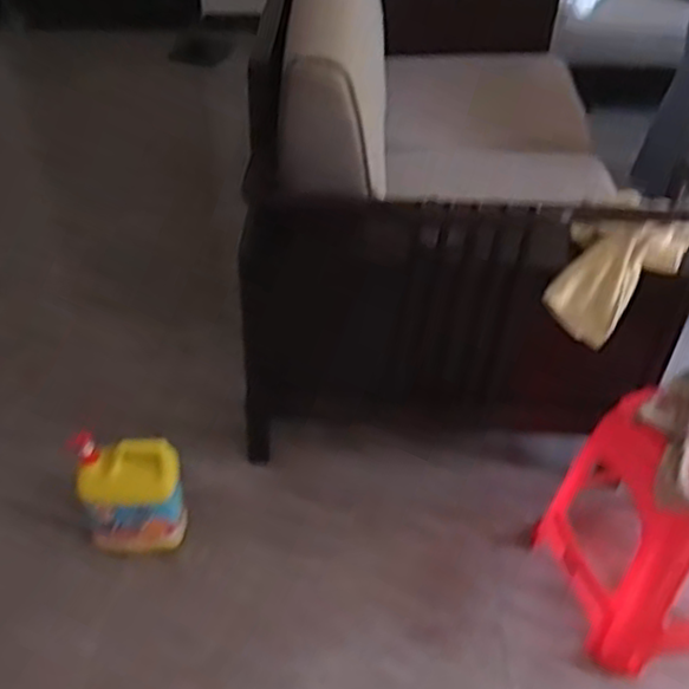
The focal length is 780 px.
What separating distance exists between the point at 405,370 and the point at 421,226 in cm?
42.0

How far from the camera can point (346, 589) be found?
171.0 cm

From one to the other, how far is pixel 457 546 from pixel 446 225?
2.603ft

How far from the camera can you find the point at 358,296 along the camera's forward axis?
5.656ft

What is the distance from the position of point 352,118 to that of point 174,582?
3.407 ft

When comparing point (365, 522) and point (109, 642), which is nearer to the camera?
point (109, 642)

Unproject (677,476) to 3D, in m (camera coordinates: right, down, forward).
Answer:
(0.538, 0.216, 1.340)

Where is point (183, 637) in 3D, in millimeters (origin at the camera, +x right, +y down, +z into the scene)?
(-335, 608, 1587)

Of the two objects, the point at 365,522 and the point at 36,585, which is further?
the point at 365,522

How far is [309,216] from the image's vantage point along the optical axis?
5.285ft

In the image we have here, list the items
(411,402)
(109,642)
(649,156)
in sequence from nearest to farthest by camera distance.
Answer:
(109,642), (411,402), (649,156)

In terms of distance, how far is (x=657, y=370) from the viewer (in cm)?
167.0

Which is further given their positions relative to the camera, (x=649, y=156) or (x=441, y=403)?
(x=649, y=156)

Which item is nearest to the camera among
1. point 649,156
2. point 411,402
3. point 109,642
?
point 109,642

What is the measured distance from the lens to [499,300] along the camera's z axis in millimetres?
1567

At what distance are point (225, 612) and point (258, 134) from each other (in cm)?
100.2

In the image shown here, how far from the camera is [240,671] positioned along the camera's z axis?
155.0cm

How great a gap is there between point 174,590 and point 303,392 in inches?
20.92

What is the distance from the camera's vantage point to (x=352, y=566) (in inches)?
69.09

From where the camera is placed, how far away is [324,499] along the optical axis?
74.15 inches

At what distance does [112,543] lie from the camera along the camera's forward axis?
1.66 meters

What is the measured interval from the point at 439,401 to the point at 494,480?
0.955 ft

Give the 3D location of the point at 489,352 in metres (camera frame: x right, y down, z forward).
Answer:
(0.291, 0.017, 1.632)
